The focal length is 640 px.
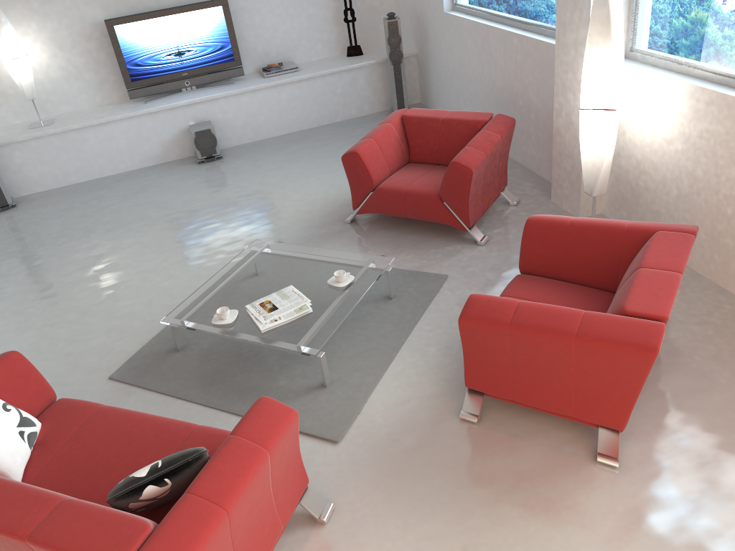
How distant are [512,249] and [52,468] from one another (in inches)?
132

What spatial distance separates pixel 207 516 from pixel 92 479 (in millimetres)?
932

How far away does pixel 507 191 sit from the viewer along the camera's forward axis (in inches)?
214

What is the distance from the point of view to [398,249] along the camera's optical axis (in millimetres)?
5033

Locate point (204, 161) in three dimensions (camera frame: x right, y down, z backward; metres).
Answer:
(-1.87, -1.31, -7.31)

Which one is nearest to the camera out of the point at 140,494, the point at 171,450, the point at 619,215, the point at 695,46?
the point at 140,494

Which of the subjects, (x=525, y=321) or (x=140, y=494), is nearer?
(x=140, y=494)

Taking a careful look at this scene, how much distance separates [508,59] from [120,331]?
13.3 ft

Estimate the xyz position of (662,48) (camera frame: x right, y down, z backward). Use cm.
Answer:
(193, -149, -418)

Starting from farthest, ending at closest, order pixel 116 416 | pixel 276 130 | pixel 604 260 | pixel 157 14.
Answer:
pixel 276 130
pixel 157 14
pixel 604 260
pixel 116 416

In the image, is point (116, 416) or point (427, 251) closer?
point (116, 416)

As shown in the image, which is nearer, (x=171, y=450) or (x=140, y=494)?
(x=140, y=494)

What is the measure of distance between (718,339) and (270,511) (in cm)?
270

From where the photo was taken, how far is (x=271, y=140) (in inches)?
300

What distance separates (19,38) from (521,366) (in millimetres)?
6370

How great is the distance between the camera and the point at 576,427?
325 centimetres

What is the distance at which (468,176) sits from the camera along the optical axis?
15.2ft

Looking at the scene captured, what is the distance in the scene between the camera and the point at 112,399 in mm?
3918

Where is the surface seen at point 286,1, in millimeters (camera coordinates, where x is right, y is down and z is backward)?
(-978, -3294, -7638)

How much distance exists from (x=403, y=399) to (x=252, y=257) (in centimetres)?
168

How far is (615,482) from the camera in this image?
2944 millimetres

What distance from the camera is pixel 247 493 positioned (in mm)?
2401

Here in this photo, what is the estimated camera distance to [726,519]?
2.71 m
